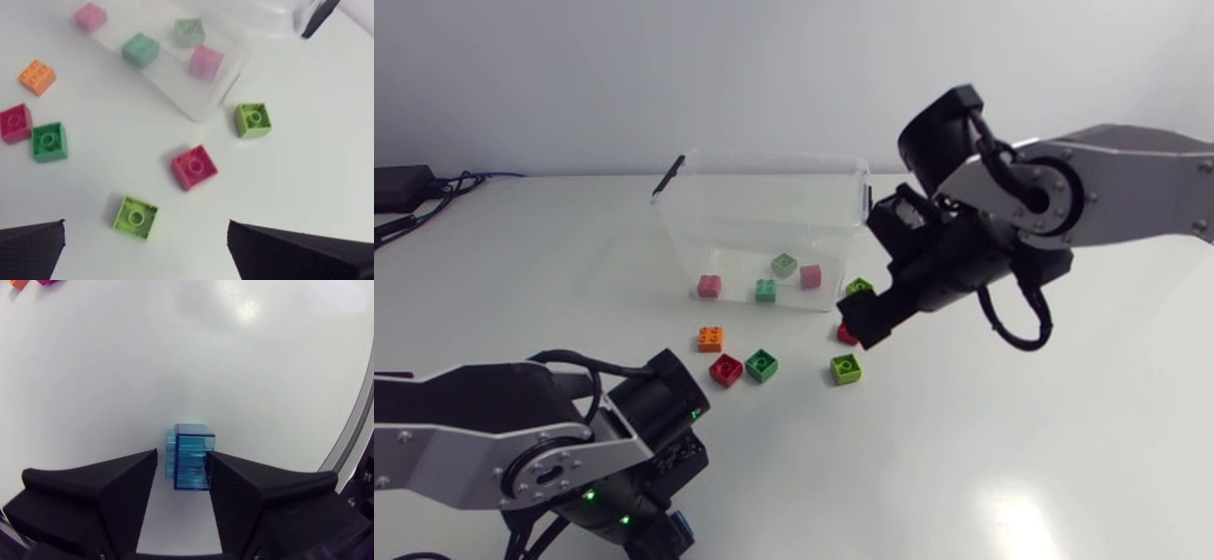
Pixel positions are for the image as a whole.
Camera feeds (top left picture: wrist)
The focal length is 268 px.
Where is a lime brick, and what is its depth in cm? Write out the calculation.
Location: (135, 215)
Endpoints: (118, 211), (152, 224)
Size in the image = sqrt((152 - 118)^2 + (224 - 211)^2) = 36 px
Actual size ≈ 3.2 cm
Depth = focal length * actual size / size in the image = 268 * 3.2 / 36 = 23.8 cm
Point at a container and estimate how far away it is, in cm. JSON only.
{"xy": [225, 79], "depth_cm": 18.6}
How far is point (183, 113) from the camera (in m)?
0.28
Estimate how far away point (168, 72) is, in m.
0.24
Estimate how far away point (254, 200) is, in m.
0.25
